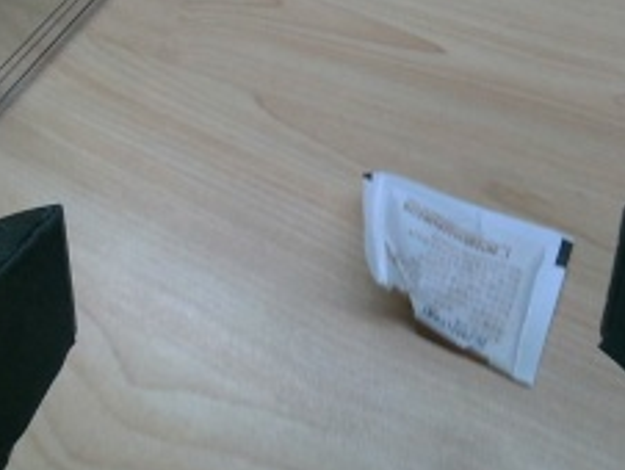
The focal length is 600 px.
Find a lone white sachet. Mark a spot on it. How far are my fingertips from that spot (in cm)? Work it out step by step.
Where the fingertips would meet: at (333, 236), depth: about 11.2 cm
Lone white sachet: at (463, 275), depth: about 17.7 cm
Ahead = object depth - fingertip depth = 17.7 - 11.2 = 6.5 cm
Right of the fingertips: about 4.4 cm
Down from the fingertips: about 1.6 cm
Total distance = sqrt(ahead^2 + right^2 + down^2) = sqrt(6.5^2 + 4.4^2 + 1.6^2) = 8.0 cm
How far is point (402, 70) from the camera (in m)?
0.229
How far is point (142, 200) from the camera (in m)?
0.208
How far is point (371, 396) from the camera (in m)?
0.168
